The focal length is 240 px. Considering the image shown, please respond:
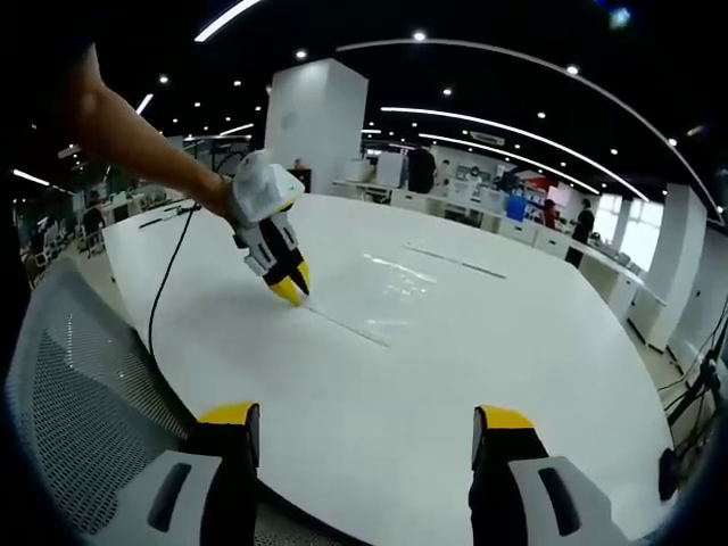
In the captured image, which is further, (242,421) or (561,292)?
(561,292)

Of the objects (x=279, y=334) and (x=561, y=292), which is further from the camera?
(x=561, y=292)

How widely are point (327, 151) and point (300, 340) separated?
2629mm

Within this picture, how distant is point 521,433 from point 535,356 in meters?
0.278

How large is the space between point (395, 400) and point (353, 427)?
0.162ft

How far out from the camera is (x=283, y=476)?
13.2 centimetres

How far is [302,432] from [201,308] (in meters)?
0.235

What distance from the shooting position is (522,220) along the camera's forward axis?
6.443 feet

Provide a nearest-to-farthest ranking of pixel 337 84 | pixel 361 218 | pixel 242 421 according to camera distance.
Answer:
pixel 242 421
pixel 361 218
pixel 337 84

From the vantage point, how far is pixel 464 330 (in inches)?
12.57

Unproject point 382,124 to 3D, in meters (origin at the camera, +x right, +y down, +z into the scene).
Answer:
(0.365, -3.303, 3.980)

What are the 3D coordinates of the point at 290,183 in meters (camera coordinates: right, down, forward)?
(-0.082, -0.118, 0.241)

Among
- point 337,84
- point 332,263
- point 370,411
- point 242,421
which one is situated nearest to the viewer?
point 242,421

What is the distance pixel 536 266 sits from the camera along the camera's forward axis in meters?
0.647

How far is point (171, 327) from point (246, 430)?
271 mm

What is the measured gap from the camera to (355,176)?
2436 millimetres

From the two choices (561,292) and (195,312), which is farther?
(561,292)

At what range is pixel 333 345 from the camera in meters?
0.269

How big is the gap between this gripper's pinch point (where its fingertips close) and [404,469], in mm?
91

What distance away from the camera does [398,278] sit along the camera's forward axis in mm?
439

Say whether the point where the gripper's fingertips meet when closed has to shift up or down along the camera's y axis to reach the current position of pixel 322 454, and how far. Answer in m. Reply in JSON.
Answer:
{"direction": "down", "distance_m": 0.074}

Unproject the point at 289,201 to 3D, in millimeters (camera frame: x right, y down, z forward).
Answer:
(-82, -96, 241)

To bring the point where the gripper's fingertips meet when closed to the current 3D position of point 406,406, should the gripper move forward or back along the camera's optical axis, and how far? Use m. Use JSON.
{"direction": "forward", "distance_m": 0.077}

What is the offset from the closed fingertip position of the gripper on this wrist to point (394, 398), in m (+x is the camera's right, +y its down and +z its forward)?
(0.017, 0.049, 0.085)

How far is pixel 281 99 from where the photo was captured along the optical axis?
1.871 meters

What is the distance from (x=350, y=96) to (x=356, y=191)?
4.164ft

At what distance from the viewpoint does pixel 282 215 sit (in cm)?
31.3
